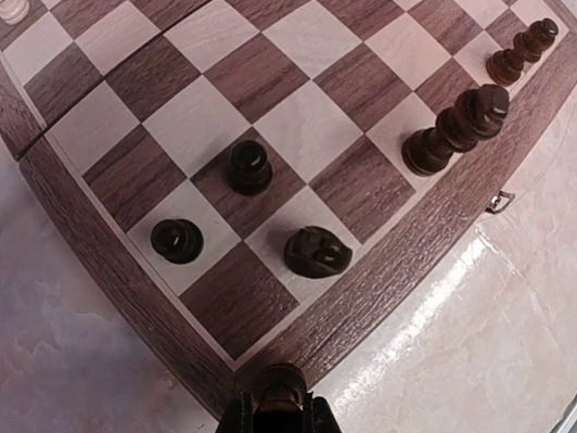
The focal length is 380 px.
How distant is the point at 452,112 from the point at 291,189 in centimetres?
6.2

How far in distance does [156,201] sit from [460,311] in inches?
5.50

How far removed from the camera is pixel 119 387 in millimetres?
145

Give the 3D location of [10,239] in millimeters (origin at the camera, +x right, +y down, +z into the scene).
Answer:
(-133, 10, 150)

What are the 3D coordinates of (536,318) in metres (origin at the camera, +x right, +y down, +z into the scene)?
(0.129, 0.052, 0.165)

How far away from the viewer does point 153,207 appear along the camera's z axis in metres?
0.133

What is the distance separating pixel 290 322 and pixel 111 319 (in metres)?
0.080

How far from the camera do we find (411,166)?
0.141 meters

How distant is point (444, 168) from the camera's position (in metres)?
0.145

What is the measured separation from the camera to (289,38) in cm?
14.7

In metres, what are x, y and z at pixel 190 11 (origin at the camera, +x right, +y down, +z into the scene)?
(-0.041, -0.089, 0.145)

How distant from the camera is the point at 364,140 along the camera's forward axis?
143 millimetres

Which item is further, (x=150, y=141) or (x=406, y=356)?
(x=406, y=356)

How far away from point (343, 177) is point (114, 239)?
8.7cm

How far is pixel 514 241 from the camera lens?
0.556 feet

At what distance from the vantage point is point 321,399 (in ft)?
0.286

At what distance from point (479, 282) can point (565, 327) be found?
67 millimetres

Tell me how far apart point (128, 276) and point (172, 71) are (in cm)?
8.1

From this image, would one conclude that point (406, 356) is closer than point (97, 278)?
No

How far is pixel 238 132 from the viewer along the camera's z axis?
13.9 centimetres

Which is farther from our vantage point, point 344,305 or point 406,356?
point 406,356
